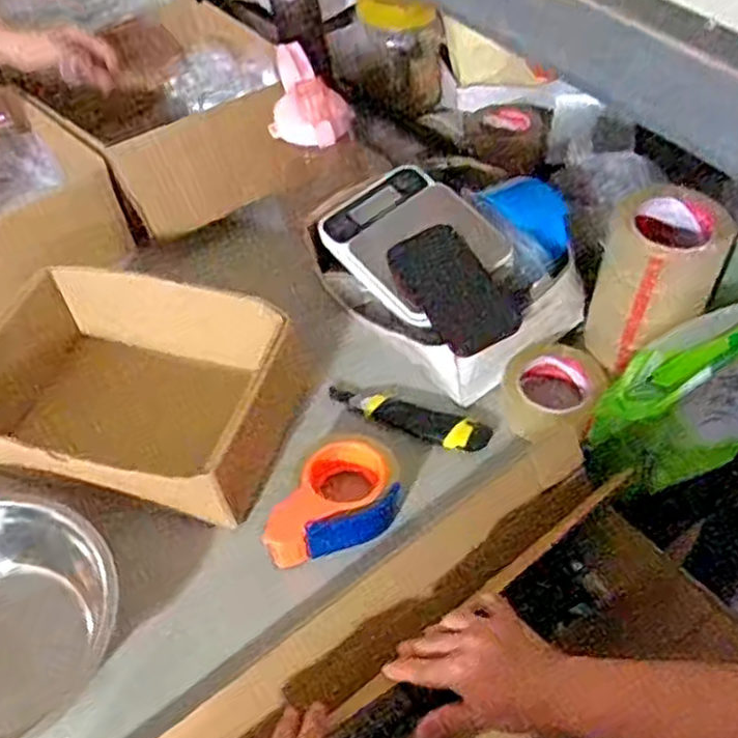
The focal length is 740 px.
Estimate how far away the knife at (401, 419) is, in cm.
82.0
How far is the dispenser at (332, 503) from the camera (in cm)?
73.3
